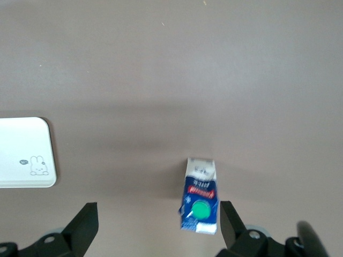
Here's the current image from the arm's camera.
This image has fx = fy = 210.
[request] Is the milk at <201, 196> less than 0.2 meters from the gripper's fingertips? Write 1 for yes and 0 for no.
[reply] 0
